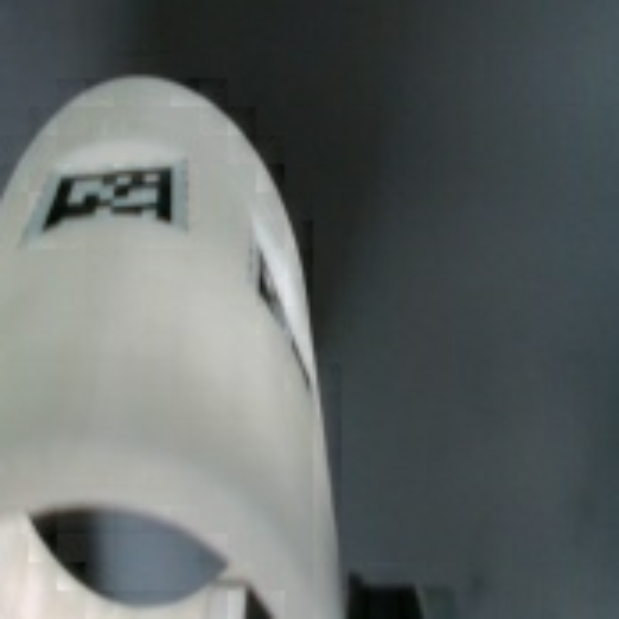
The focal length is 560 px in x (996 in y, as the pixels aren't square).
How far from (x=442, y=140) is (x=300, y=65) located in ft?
0.152

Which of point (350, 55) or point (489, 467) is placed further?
point (489, 467)

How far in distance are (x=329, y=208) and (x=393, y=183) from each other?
0.021 m

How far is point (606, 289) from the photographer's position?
0.188 meters

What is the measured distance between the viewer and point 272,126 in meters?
0.175

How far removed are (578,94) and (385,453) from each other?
8.7 centimetres

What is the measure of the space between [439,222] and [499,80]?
0.030 m

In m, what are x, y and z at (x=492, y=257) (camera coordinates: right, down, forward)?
(0.059, -0.009, 0.184)

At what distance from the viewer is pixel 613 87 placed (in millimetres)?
177

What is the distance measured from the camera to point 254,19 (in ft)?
0.559

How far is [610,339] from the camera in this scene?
0.624 ft

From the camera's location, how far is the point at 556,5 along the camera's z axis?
0.173 meters

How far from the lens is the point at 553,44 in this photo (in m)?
0.175

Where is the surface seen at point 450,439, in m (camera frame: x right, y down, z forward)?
(0.048, 0.025, 0.193)

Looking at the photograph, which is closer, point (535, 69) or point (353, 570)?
point (535, 69)

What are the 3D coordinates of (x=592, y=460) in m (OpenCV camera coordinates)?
(0.097, 0.029, 0.196)

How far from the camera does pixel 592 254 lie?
0.185 m

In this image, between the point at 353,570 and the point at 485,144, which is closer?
the point at 485,144

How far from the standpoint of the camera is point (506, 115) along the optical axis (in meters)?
0.177

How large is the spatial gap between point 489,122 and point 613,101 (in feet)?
0.125

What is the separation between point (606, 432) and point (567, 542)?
2.5cm
